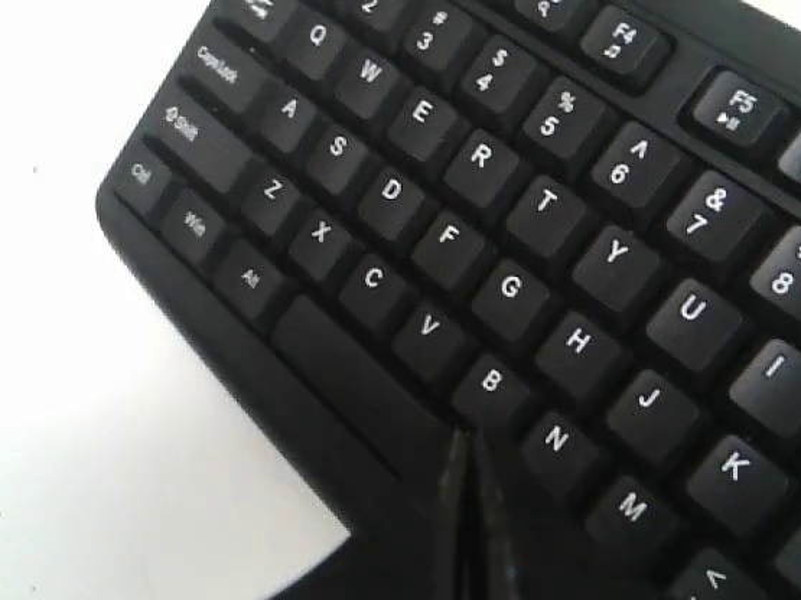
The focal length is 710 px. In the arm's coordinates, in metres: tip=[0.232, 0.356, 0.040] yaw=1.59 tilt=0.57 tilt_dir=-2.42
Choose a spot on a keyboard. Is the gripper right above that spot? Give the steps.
Keyboard: at (612, 231)
Spot straight below the gripper: (522, 487)
Gap right in the picture ≈ 0.019 m
Gap up in the picture ≈ 0.054 m
Picture right, in the arm's axes = (cos(yaw), sin(yaw)) = (cos(1.59), sin(1.59)) = (-0.019, 1.000)
Picture up, in the arm's axes = (-sin(yaw), cos(yaw)) = (-1.000, -0.019)
Move = gap right * picture right + gap up * picture up = 0.019 * (-0.019, 1.000) + 0.054 * (-1.000, -0.019) = (-0.054, 0.018) m
Target = tip + move = (0.232, 0.356) + (-0.054, 0.018) = (0.178, 0.374) m
Length of the move = sqrt((-0.054)^2 + 0.018^2) = 0.057 m
Lined up (within 0.02 m)? 0.057 >= 0.02, so no
